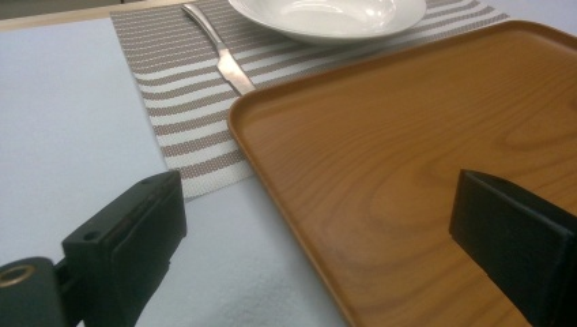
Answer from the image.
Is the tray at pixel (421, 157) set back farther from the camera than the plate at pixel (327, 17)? Nope
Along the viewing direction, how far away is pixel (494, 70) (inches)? 11.3 in
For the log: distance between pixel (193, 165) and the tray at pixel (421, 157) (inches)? 6.1 in
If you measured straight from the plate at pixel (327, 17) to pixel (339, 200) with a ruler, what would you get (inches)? 10.2 in
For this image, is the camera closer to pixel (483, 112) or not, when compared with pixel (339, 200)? Nope
